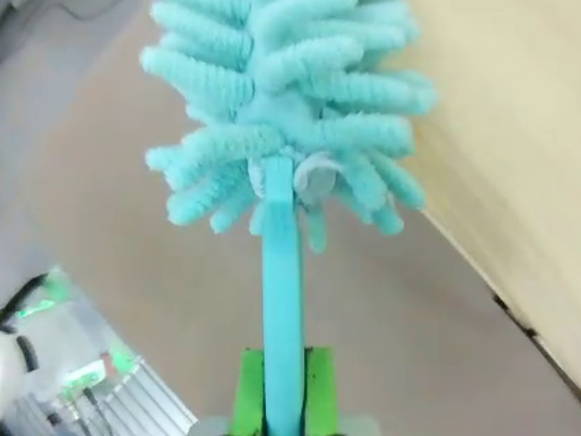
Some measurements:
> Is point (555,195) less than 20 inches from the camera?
yes
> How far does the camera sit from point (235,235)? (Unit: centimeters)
I'd estimate 61.1 centimeters.
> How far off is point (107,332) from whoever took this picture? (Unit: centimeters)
The depth is 81.4 centimeters.
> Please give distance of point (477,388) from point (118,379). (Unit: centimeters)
Estimated: 60.4 centimeters.
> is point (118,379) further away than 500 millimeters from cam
yes
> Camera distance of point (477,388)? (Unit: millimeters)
I'd estimate 537 millimeters.
